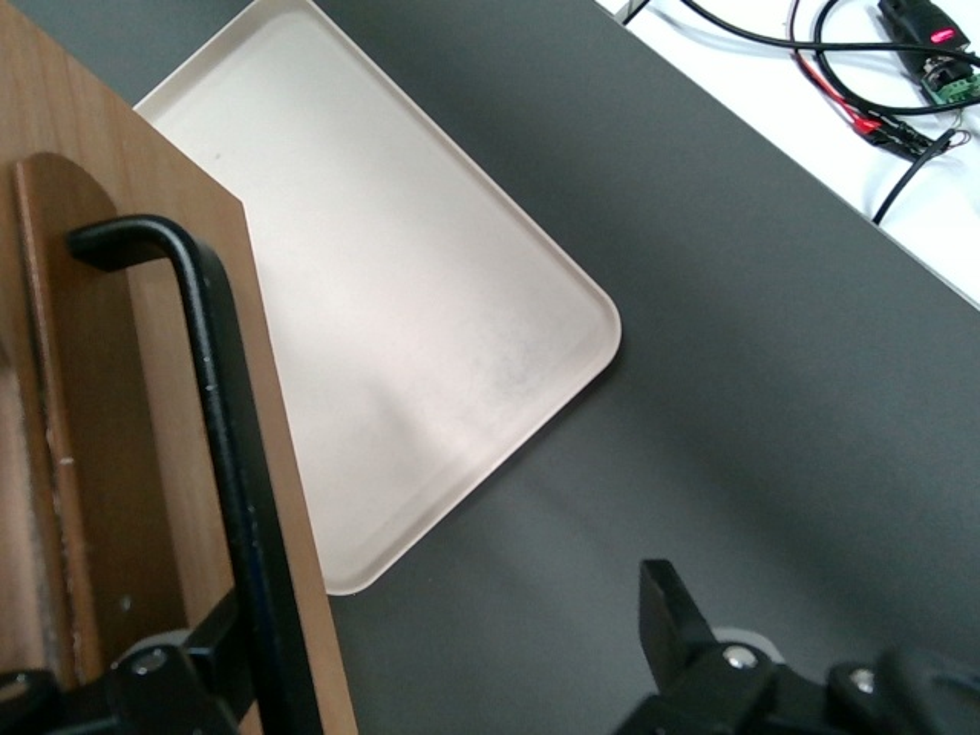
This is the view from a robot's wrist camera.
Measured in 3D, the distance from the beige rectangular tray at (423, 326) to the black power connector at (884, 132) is 345 millimeters.
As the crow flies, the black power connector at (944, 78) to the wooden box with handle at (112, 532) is 528 millimeters.
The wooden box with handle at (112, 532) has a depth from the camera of 124 millimeters.
